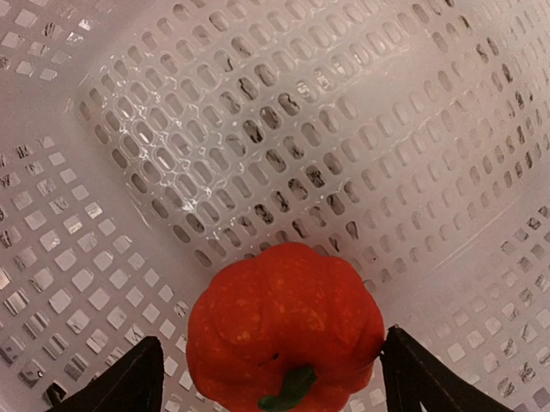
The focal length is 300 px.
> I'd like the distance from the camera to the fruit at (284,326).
8.1 centimetres.
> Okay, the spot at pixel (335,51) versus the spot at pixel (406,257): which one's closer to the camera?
The spot at pixel (335,51).
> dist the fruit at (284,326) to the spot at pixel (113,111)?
12.0 centimetres.
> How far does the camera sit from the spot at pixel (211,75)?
11.8 centimetres.
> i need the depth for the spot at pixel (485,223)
12.8 centimetres.
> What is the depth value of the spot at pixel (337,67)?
11.3 centimetres.
